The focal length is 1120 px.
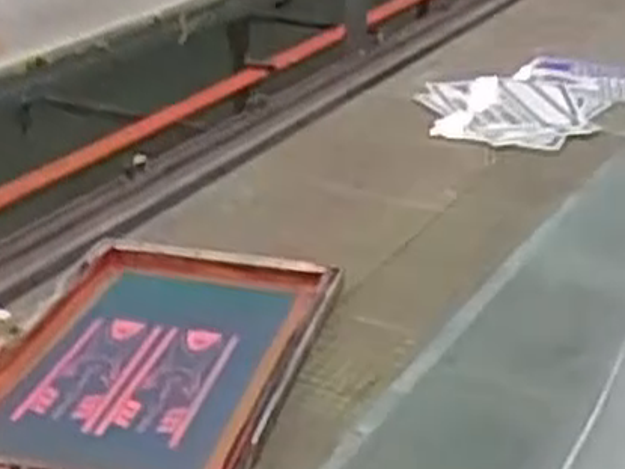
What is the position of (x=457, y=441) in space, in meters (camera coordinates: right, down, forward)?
(0.174, 0.250, 1.360)

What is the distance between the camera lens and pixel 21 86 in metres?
2.565

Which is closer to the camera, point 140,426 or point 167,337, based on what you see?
point 140,426

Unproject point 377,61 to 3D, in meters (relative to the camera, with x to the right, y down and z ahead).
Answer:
(0.145, -0.391, 2.548)

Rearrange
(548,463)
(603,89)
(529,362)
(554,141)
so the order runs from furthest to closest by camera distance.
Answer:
1. (603,89)
2. (554,141)
3. (529,362)
4. (548,463)

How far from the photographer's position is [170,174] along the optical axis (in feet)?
6.432

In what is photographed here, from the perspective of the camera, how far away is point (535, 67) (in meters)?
2.632

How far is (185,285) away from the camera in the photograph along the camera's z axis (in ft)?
5.455

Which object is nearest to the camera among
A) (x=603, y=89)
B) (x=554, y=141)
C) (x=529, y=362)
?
(x=529, y=362)

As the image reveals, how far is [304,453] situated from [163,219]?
0.658 meters

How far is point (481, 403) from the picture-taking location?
1408mm

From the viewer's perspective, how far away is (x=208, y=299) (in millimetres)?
1613

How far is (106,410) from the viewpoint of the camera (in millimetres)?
1378

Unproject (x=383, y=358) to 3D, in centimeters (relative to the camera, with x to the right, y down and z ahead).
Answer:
(9.6, 16.8, 152.6)

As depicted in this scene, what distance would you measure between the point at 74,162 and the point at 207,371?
1456mm

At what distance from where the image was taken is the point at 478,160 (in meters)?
2.134

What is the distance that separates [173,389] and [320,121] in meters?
0.989

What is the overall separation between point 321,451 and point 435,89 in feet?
4.261

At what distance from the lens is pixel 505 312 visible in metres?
1.562

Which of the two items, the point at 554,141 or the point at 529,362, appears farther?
the point at 554,141

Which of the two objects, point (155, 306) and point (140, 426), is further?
point (155, 306)

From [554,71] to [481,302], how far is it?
1197mm

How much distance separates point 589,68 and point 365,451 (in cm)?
156.1
